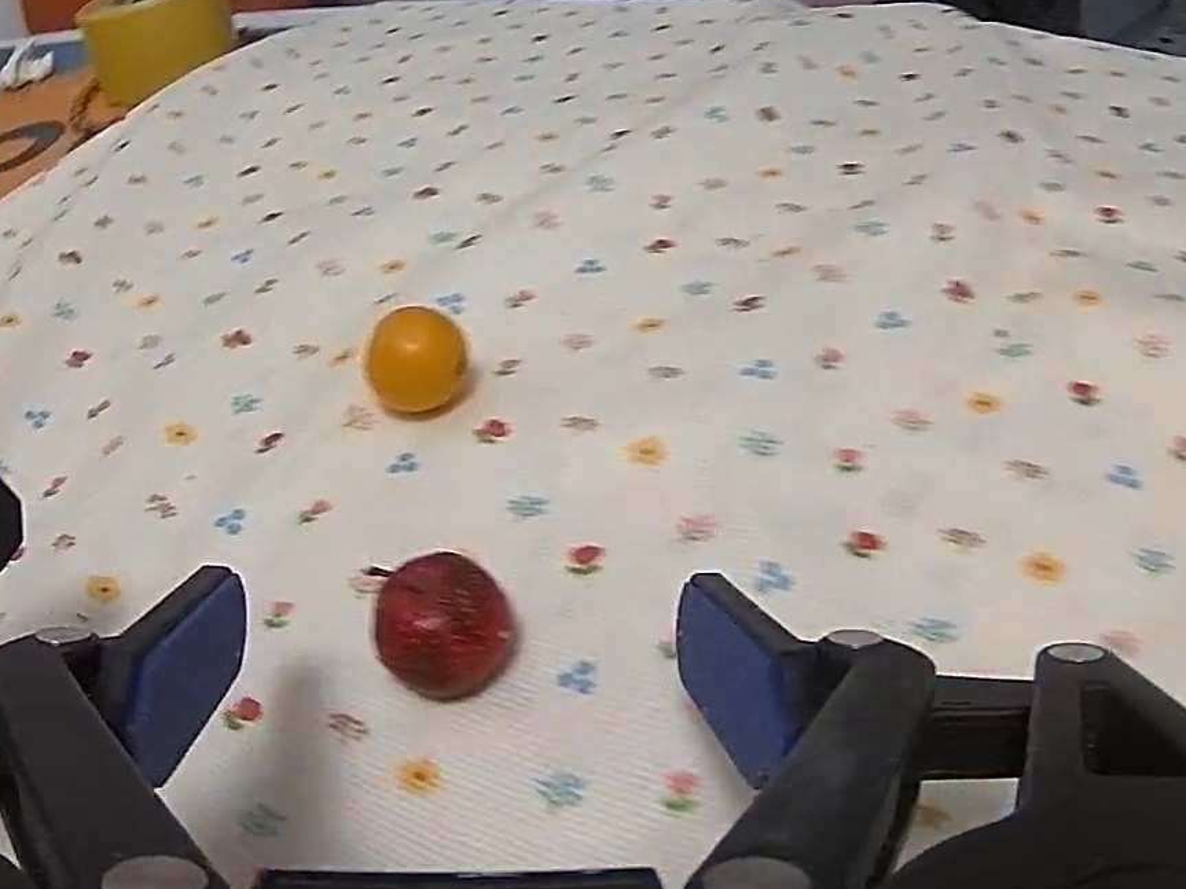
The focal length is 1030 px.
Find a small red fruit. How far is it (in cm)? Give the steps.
Location: (444, 625)
Edges: (424, 554), (462, 699)
Apparent size = √((462 − 424)² + (699 − 554)²) = 150 px
Physical size ≈ 2.7 cm
Depth = focal length × physical size / apparent size = 1030 × 2.7 / 150 = 18.5 cm
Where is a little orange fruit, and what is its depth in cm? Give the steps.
Location: (417, 360)
Edges: (415, 305), (415, 418)
Apparent size = 418 − 305 = 113 px
Physical size ≈ 2.7 cm
Depth = focal length × physical size / apparent size = 1030 × 2.7 / 113 = 24.6 cm
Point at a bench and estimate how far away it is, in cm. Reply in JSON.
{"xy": [774, 206], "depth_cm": 29.8}
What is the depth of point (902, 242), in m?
0.260
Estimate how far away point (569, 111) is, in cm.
38.2
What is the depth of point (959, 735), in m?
0.086
